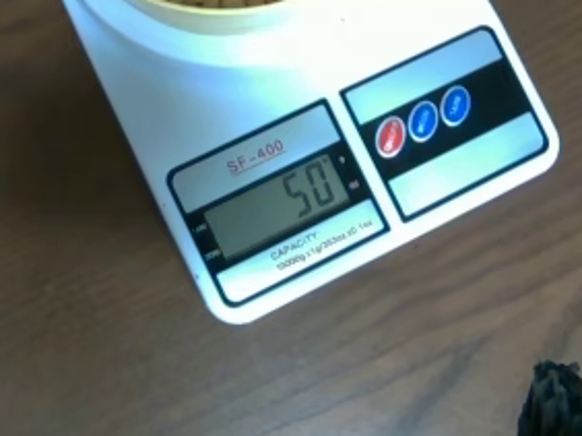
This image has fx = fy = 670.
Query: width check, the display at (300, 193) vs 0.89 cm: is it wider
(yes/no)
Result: yes
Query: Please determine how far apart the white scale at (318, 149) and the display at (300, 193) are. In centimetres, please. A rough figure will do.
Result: 2
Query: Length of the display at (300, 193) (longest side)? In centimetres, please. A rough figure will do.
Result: 5
